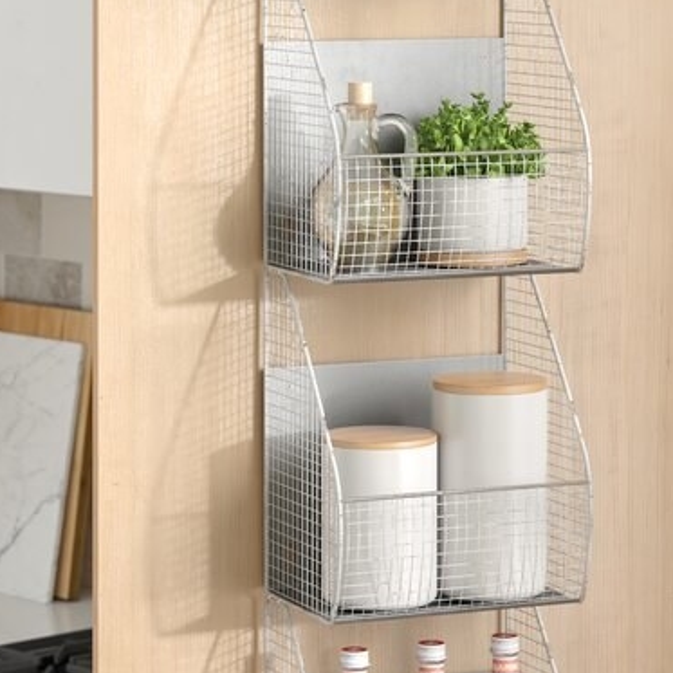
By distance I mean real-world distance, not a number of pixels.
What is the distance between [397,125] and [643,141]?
0.43 m

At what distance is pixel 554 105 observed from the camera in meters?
4.65

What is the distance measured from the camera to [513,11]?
182 inches

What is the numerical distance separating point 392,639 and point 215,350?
0.38 m

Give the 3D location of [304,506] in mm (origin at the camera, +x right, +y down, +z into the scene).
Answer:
(-32, 166, 4433)

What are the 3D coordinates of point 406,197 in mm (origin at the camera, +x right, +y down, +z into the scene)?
(67, -132, 4295)

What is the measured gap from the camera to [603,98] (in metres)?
4.71

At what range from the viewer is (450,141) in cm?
434

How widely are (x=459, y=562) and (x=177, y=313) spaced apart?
36cm

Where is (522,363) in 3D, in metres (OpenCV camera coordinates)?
(0.19, 0.03, 4.67)

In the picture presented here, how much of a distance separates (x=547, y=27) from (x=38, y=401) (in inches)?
70.7

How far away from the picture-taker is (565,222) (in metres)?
4.59

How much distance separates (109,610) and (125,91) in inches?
19.8

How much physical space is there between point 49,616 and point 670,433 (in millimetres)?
1424

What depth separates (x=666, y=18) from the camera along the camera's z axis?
4.77 metres

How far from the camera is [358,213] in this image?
13.9 ft

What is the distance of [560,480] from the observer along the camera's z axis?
4671 millimetres

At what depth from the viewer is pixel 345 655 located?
441 cm
